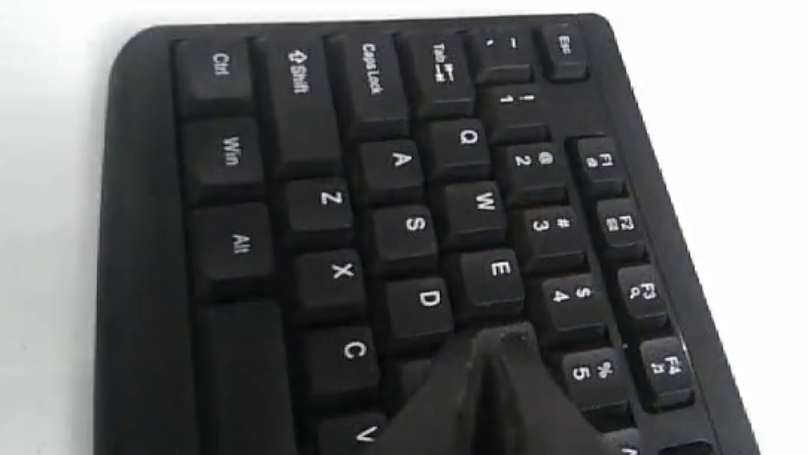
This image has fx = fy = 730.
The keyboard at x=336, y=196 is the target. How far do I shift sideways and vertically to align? left 0.034 m, up 0.018 m
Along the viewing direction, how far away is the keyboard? 0.175 m
